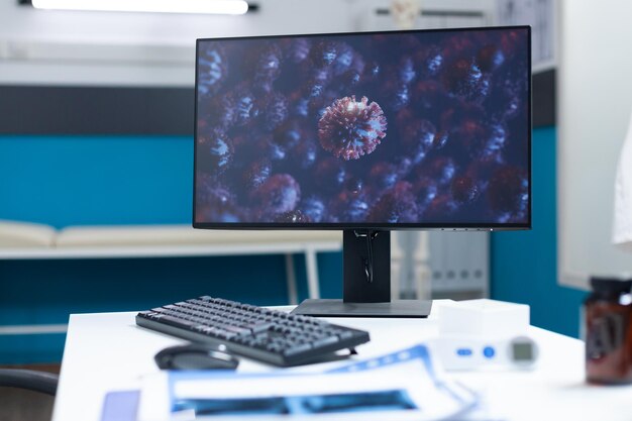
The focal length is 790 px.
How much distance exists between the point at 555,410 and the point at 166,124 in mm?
2840

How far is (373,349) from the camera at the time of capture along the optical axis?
0.93 metres

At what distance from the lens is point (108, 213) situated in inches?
131

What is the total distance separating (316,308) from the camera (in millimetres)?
1248

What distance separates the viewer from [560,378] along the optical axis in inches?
30.9

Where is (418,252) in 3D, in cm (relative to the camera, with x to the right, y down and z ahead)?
(43, 18, 331)

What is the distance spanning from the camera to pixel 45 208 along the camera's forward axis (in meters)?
3.27

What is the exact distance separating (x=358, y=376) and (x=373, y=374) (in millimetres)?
16

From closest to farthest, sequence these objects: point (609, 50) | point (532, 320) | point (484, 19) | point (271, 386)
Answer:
point (271, 386) → point (609, 50) → point (532, 320) → point (484, 19)

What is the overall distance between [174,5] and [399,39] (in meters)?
2.44

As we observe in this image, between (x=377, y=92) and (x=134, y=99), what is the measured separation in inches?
87.5

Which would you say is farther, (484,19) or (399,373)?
(484,19)

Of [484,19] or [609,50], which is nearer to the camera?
[609,50]

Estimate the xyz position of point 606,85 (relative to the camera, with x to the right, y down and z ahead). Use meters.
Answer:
(0.98, -0.42, 2.68)

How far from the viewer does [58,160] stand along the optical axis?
3.27m

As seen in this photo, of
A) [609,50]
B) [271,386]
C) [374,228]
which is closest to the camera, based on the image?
[271,386]

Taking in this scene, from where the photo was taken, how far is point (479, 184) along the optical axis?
4.06 ft

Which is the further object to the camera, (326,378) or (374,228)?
(374,228)

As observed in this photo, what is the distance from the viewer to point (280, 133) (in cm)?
130

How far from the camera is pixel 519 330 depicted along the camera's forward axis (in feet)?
2.99

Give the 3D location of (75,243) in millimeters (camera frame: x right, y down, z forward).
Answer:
(-835, 116, 2756)

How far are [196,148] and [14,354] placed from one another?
2264 millimetres

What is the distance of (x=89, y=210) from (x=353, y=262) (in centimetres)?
224
